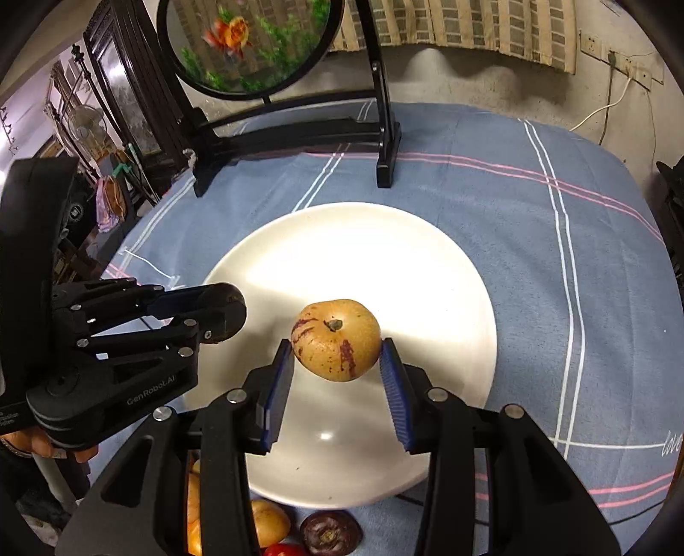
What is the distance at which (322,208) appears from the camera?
0.825 feet

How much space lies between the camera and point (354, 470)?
0.139 meters

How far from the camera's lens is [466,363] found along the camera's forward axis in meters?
0.155

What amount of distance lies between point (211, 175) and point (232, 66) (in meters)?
0.219

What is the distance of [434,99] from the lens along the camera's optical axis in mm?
739

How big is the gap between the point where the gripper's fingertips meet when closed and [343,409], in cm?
7.1

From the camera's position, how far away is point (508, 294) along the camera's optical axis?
18.6 centimetres

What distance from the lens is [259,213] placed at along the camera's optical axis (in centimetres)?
32.5

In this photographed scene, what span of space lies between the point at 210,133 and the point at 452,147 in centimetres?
42.4

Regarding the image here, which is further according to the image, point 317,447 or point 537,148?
point 537,148

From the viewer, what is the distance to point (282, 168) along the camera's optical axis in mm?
377

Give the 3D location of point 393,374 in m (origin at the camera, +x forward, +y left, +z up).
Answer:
(0.089, -0.020, -0.034)

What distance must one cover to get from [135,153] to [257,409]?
2.004 m

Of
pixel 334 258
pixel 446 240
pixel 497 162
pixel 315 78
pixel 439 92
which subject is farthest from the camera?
pixel 315 78

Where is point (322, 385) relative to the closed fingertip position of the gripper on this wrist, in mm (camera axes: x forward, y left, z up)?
(56, 13, -43)

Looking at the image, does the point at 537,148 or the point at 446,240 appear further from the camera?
the point at 537,148

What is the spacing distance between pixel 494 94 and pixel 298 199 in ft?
2.731

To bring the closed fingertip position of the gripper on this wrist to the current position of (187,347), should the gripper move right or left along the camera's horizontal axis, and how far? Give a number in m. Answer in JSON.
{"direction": "left", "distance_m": 0.071}

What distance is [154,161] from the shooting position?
126.6cm

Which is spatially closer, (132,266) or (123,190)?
(132,266)

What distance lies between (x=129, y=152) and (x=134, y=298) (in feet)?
6.399

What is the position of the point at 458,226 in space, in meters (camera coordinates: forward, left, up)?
(0.237, -0.118, 0.052)

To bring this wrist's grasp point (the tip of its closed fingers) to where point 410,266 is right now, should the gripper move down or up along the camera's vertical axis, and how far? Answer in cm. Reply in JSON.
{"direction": "up", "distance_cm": 4.7}

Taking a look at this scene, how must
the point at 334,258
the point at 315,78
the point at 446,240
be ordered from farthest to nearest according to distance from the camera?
the point at 315,78
the point at 334,258
the point at 446,240

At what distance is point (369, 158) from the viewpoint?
0.348 metres

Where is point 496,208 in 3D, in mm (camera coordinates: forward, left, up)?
(233, -165, 74)

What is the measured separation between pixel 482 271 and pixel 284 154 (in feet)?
1.189
